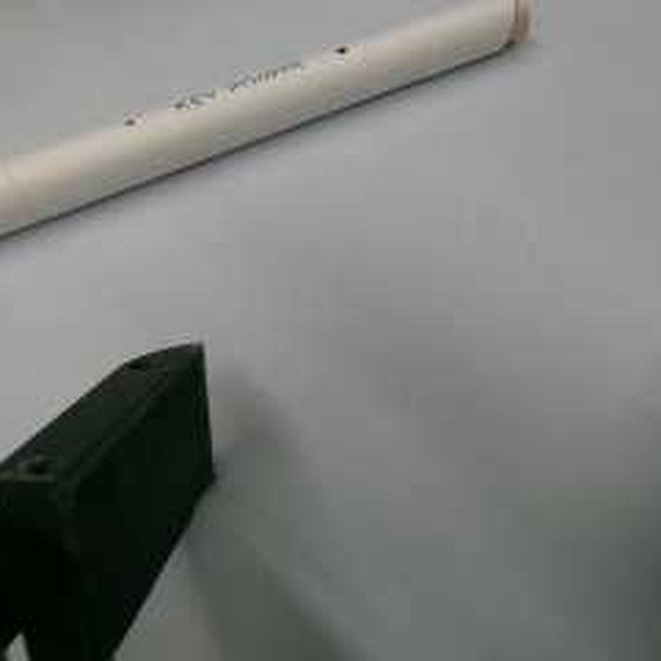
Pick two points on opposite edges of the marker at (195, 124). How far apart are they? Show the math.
Actual size ≈ 1.3 cm
Endpoints: (186, 97), (208, 159)
Apparent size = sqrt((208 - 186)^2 + (159 - 97)^2) = 66 px
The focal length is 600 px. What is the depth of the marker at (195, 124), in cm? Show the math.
Distance from the camera = focal length * actual size / apparent size = 600 * 1.3 / 66 = 11.8 cm
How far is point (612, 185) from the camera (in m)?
0.13
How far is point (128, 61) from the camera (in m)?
0.15
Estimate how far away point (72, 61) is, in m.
0.15
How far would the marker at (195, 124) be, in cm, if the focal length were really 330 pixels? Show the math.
Distance from the camera = focal length * actual size / apparent size = 330 * 1.3 / 66 = 6.5 cm
